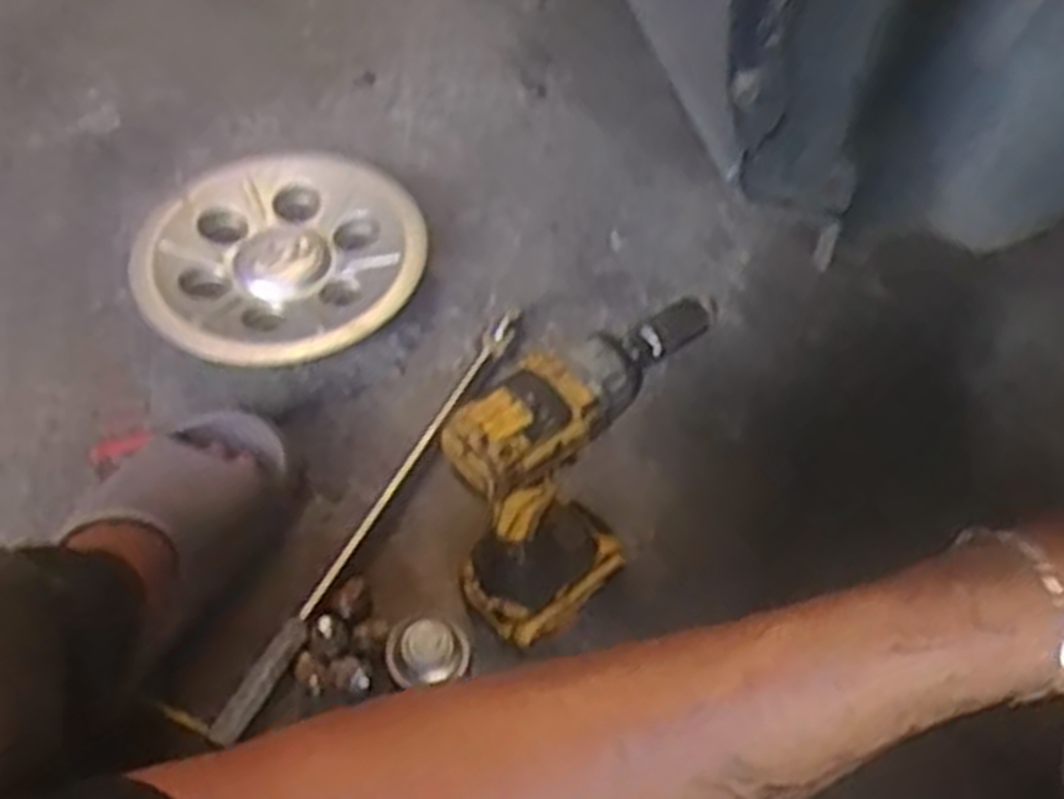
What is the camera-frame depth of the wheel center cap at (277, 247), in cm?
100.8
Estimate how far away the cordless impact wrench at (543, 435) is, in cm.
75.4
